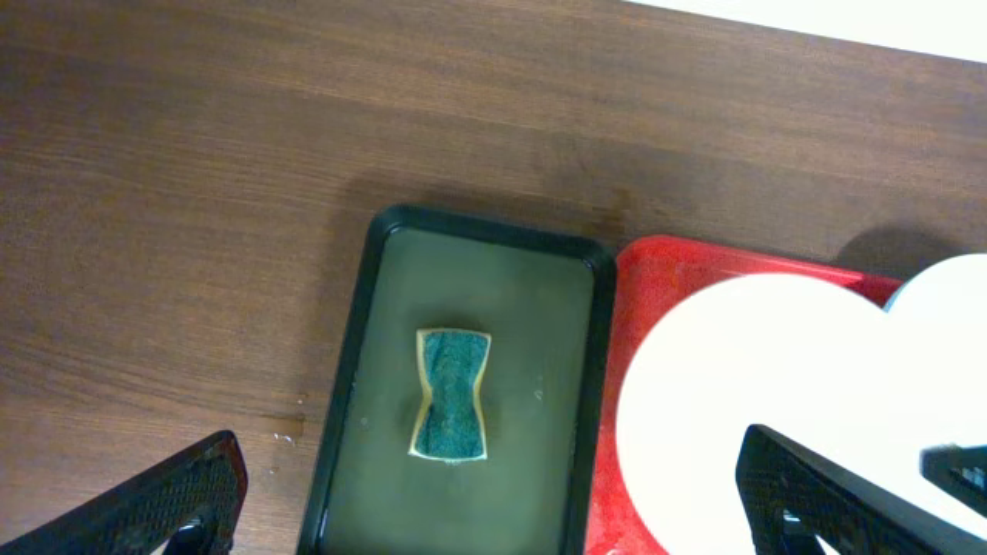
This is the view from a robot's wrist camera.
Would the gripper still be short of the sponge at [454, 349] after advancing 0.36 metres in the direction it points?
Answer: no
The sponge - right of the hand or not?
Answer: no
